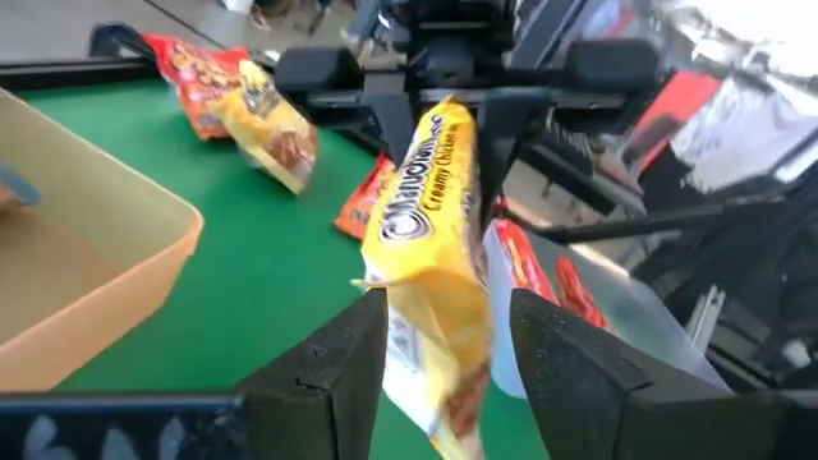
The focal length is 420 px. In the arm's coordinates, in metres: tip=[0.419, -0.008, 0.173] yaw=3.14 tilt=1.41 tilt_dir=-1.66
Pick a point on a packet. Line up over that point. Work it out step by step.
Packet: pixel (433, 243)
Where the gripper would land: (440, 319)
Error right in the picture ≈ -0.010 m
Error up in the picture ≈ 0.013 m
Picture right, in the arm's axes = (cos(yaw), sin(yaw)) = (cos(3.14), sin(3.14)) = (-1.000, 0.002)
Picture up, in the arm's axes = (-sin(yaw), cos(yaw)) = (-0.002, -1.000)
Move = error right · picture right + error up · picture up = -0.010 · (-1.000, 0.002) + 0.013 · (-0.002, -1.000) = (0.010, -0.013) m
Target = tip + move = (0.419, -0.008) + (0.010, -0.013) = (0.429, -0.021) m
Length of the move = √(0.010² + (-0.013)²) = 0.016 m
Lined up before moving (within 0.02 m)? 0.016 < 0.02, so yes
